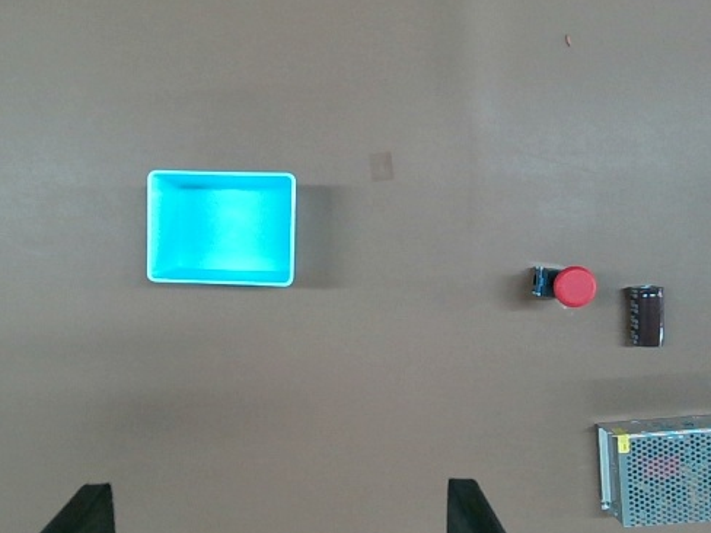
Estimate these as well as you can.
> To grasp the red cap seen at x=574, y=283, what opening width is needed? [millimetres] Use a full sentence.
The real width of the red cap seen at x=574, y=283 is roughly 39 millimetres.
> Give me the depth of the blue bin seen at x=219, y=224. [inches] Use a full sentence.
The camera sees the blue bin seen at x=219, y=224 at a depth of 23.9 inches.
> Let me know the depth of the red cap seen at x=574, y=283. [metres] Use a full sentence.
The distance from the camera to the red cap seen at x=574, y=283 is 0.522 metres.
